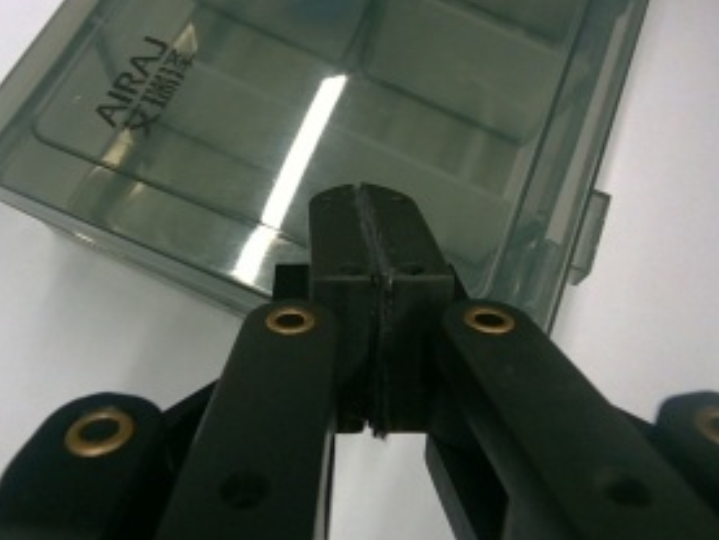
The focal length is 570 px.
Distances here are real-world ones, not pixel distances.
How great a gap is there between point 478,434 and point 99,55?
14.7 centimetres

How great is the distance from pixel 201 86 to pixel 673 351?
0.177 metres

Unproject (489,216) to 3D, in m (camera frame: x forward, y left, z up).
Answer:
(0.189, -0.042, 0.018)

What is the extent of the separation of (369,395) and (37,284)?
11.9 cm

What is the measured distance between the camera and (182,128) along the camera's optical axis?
179 mm

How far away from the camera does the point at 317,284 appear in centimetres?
8.6

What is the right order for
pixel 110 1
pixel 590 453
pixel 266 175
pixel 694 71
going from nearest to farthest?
pixel 590 453
pixel 110 1
pixel 266 175
pixel 694 71

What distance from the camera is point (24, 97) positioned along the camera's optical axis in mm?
127

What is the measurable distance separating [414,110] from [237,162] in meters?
0.064

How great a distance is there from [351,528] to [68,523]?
0.393ft

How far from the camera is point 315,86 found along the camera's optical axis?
192mm

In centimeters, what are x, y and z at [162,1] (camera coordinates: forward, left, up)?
(17.7, 6.4, 8.8)

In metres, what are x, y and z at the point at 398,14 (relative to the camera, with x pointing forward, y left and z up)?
(0.166, -0.011, 0.076)

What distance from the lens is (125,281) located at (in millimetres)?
163

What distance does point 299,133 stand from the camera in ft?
0.611

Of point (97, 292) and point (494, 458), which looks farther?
point (97, 292)

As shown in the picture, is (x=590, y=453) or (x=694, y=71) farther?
(x=694, y=71)

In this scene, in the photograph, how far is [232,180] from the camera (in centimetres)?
17.7

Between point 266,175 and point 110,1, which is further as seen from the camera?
point 266,175

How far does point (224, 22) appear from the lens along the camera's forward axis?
0.629ft

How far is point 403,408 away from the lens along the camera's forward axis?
90mm

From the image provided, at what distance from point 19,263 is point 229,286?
7.8 centimetres

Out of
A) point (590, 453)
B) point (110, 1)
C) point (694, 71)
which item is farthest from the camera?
point (694, 71)
